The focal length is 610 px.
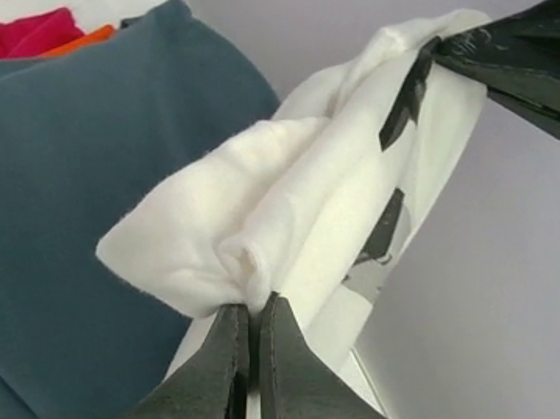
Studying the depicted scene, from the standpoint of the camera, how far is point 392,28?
0.878 ft

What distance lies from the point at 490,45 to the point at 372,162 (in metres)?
0.115

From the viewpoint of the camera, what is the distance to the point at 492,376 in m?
0.504

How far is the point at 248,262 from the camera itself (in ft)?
0.458

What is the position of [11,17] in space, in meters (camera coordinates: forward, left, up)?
(0.409, 0.180, 0.128)

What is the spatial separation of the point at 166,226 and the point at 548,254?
0.382 m

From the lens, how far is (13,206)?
274mm

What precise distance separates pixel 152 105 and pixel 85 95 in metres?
0.039

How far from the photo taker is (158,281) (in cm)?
14.2

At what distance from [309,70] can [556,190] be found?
224 mm

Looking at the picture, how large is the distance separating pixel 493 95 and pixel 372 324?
1.030 feet

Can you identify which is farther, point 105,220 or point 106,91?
point 106,91

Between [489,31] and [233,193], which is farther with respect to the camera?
[489,31]

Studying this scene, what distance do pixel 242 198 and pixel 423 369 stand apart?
435 mm

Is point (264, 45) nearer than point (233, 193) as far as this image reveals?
No

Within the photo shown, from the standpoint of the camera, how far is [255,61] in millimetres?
570

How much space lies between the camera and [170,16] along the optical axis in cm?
38.4

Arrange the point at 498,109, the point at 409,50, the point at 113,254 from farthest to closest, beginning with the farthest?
the point at 498,109 → the point at 409,50 → the point at 113,254

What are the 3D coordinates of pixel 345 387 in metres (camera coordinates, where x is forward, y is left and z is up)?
(0.091, -0.010, -0.027)

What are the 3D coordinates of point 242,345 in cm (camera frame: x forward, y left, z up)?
(10.9, 0.7, -2.5)

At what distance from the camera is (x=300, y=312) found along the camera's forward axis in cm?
16.1

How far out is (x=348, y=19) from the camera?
503mm

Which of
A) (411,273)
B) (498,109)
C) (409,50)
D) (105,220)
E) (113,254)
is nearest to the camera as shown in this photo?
(113,254)
